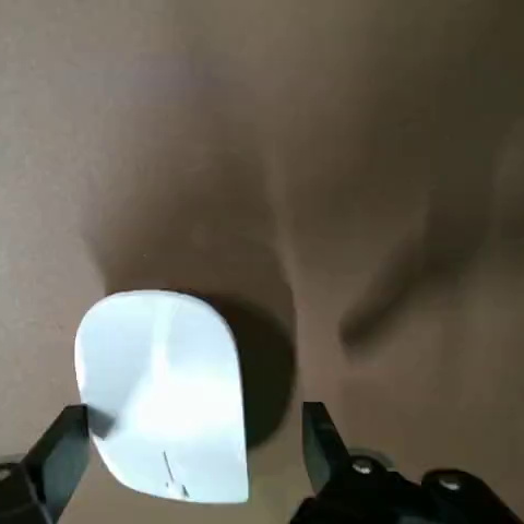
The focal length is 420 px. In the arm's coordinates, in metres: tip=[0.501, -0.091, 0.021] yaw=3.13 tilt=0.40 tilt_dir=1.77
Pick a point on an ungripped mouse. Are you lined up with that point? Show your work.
Ungripped mouse: at (162, 376)
Where the gripper would land: (198, 411)
Gap right in the image ≈ -0.011 m
Gap up in the image ≈ 0.023 m
Image right, in the arm's axes = (cos(yaw), sin(yaw)) = (cos(3.13), sin(3.13)) = (-1.000, 0.012)
Image up, in the arm's axes = (-sin(yaw), cos(yaw)) = (-0.012, -1.000)
Move = gap right * image right + gap up * image up = -0.011 * (-1.000, 0.012) + 0.023 * (-0.012, -1.000) = (0.011, -0.023) m
New position = tip + move = (0.501, -0.091) + (0.011, -0.023) = (0.512, -0.114) m
Length of the move = sqrt(0.011^2 + (-0.023)^2) = 0.025 m
Lined up (within 0.02 m)? 0.025 >= 0.02, so no
